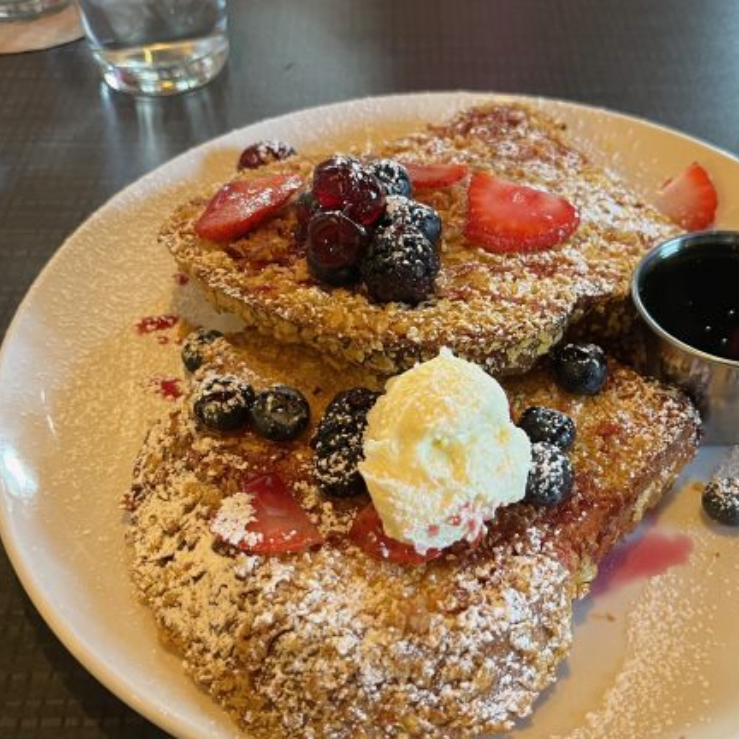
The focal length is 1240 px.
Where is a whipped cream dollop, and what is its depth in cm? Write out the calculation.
Location: (442, 454)
Edges: (426, 551), (455, 356)
Span in the image = √((455 - 426)² + (551 - 356)²) = 197 px
Actual span ≈ 4.4 cm
Depth = focal length × actual span / span in the image = 1240 × 4.4 / 197 = 27.7 cm
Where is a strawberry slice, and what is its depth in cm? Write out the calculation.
Location: (517, 216)
Edges: (467, 207), (577, 226)
Span in the image = √((577 - 467)² + (226 - 207)²) = 112 px
Actual span ≈ 3.1 cm
Depth = focal length × actual span / span in the image = 1240 × 3.1 / 112 = 34.3 cm
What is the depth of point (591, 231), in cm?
35.2
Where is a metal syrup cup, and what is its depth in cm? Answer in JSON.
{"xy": [733, 378], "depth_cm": 32.1}
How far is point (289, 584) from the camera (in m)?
0.278
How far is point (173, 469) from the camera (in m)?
0.306
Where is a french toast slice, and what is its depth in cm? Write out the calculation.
Location: (467, 274)
Edges: (206, 295), (668, 223)
Span in the image = √((668 - 206)² + (295 - 223)²) = 468 px
Actual span ≈ 12.5 cm
Depth = focal length × actual span / span in the image = 1240 × 12.5 / 468 = 33.1 cm
